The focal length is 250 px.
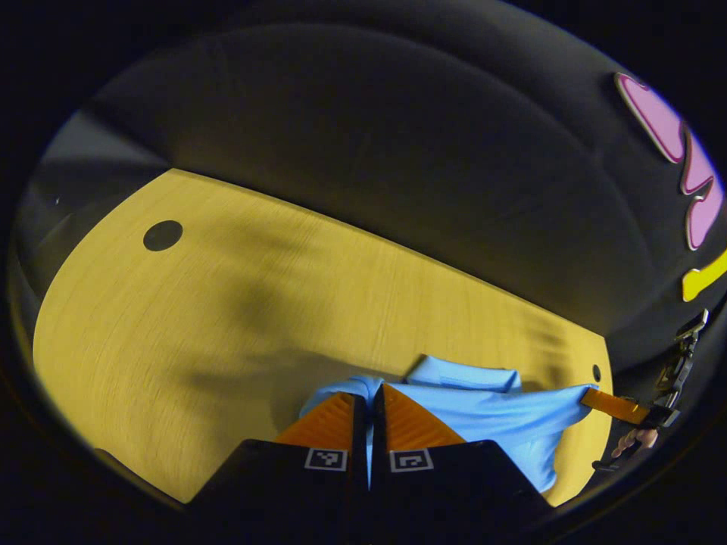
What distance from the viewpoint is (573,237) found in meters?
0.184

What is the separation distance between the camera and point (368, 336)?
0.762ft

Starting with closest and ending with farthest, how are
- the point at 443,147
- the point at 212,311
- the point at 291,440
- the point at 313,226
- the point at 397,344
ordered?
the point at 291,440 → the point at 443,147 → the point at 212,311 → the point at 397,344 → the point at 313,226

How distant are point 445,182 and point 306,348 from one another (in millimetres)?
211

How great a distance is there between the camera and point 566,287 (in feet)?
0.840

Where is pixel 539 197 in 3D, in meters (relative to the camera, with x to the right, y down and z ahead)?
(0.158, -0.078, 0.166)

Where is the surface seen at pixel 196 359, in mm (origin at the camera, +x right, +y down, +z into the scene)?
(-150, 86, 165)

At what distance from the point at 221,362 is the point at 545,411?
1.201 feet

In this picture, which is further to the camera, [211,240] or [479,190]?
[211,240]

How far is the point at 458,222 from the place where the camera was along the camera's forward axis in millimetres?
234

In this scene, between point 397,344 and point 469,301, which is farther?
point 469,301

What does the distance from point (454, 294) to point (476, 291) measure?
0.043 m

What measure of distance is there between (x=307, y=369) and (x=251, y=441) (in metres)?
0.138

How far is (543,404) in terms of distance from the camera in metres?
0.188

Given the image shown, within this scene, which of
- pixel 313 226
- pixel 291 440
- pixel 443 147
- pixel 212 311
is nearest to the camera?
pixel 291 440

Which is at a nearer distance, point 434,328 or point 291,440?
point 291,440

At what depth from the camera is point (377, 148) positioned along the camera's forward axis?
0.180 metres

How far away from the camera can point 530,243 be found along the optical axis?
0.219m

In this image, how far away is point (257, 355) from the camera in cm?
18.9

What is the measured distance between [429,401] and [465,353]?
0.307 feet

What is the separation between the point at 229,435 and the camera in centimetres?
13.4

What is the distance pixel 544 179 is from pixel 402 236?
0.174m

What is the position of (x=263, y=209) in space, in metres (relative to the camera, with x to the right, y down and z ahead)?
(-0.131, -0.095, 0.290)
